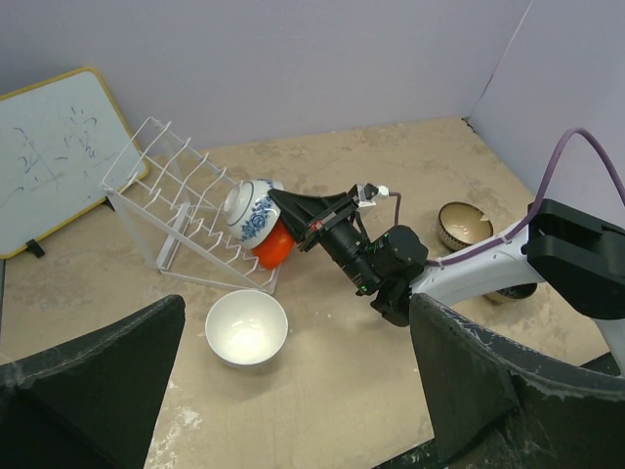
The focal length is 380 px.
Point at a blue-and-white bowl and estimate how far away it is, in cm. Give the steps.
Pixel: (250, 210)
Edges: (247, 248), (254, 179)
Span in pixels = √((254 − 247)² + (248 − 179)²) = 69 px
Real span ≈ 10.4 cm
Depth = focal length × real span / span in pixels = 380 × 10.4 / 69 = 57.3 cm
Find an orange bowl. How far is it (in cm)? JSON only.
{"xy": [271, 251], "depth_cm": 59.9}
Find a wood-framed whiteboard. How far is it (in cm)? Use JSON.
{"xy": [63, 129], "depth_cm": 63.6}
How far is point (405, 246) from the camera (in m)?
0.496
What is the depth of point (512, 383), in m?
0.070
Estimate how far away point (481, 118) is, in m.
1.105
